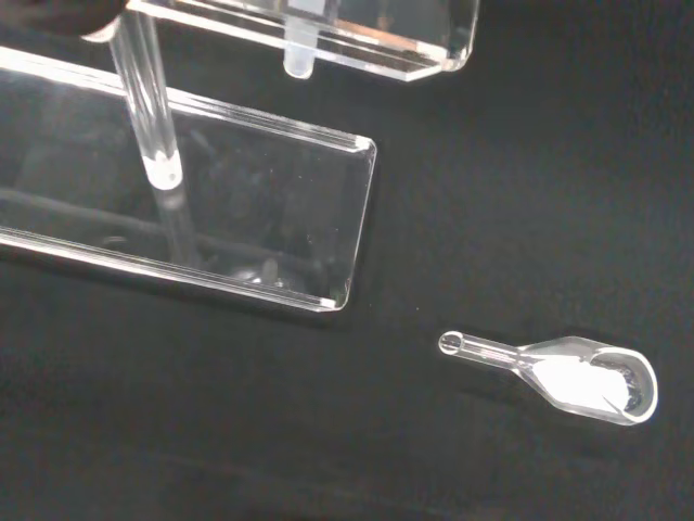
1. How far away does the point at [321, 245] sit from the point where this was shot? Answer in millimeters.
333
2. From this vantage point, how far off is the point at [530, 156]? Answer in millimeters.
372
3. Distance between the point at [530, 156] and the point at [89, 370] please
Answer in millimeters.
253
